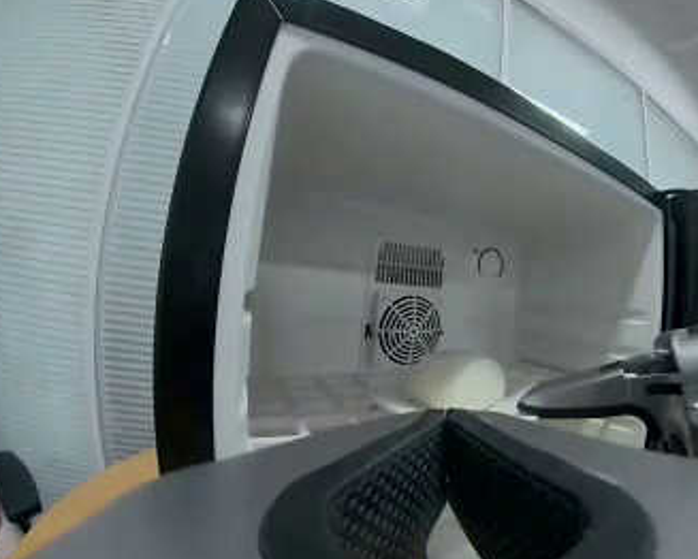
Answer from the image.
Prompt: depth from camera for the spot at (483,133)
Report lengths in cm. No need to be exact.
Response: 16cm

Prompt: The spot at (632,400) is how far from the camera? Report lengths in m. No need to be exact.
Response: 0.14m

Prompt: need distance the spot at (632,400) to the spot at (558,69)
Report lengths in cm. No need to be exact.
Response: 141cm

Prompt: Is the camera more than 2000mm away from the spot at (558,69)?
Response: no

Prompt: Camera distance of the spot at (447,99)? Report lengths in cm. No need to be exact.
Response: 14cm

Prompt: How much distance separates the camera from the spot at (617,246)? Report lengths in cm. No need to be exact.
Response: 26cm

